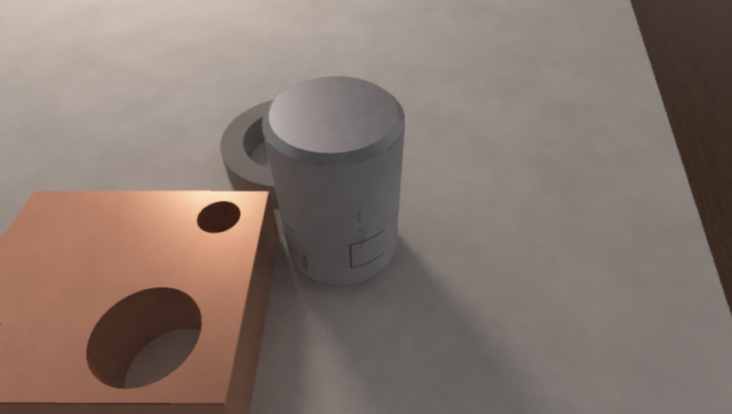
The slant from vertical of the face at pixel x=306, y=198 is 0 deg.
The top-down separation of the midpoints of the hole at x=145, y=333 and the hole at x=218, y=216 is 3 in.
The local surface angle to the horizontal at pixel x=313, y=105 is 0 deg.
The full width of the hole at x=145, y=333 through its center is 2 in.
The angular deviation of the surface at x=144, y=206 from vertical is 90 deg.
